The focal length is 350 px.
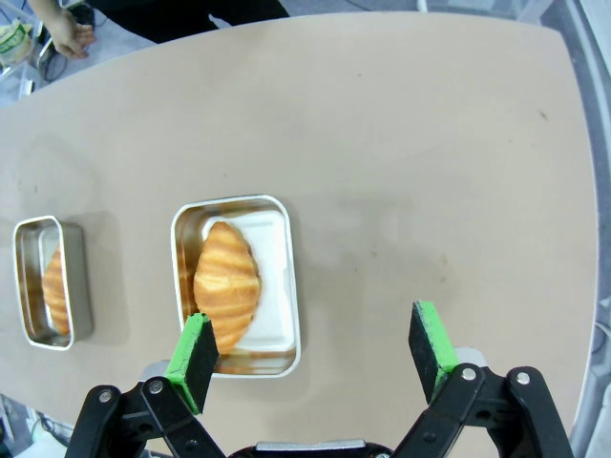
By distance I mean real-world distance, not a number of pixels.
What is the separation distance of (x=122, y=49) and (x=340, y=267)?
1.51 meters

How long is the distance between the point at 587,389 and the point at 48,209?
4.317 feet

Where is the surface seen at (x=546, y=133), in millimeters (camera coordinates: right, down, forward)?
(297, -128, 343)

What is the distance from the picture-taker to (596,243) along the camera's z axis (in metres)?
0.33

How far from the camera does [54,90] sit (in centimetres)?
43.9

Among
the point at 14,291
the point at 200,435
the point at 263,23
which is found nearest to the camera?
the point at 200,435

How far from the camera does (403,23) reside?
366 millimetres

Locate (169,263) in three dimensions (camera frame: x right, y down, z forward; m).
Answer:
(-0.169, 0.034, 0.406)

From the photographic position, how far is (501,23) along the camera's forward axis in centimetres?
34.8

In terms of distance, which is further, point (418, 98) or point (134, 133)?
point (134, 133)

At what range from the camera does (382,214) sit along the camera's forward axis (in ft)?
1.22

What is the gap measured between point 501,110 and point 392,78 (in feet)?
0.45

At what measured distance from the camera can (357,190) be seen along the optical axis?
37.5 cm

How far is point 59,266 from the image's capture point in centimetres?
38.9

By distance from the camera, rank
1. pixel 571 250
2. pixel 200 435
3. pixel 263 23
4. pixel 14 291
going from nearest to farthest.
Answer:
pixel 200 435, pixel 571 250, pixel 263 23, pixel 14 291

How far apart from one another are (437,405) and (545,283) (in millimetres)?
370

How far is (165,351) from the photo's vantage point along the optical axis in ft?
1.34

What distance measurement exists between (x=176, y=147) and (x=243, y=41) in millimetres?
163

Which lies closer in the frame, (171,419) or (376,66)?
(171,419)

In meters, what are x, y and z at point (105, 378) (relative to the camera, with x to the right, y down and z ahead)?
(-0.298, 0.211, 0.424)

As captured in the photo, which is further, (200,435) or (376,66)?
(376,66)

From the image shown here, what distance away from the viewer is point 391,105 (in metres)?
0.37

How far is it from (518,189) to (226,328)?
367 millimetres
